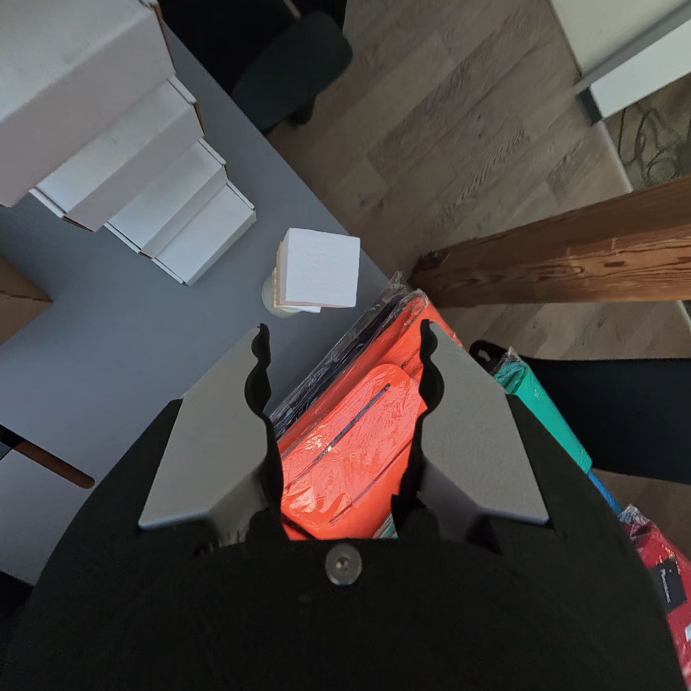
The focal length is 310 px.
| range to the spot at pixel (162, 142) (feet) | 1 |
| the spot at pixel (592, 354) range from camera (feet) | 6 |
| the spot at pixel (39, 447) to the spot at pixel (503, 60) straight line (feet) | 7 |
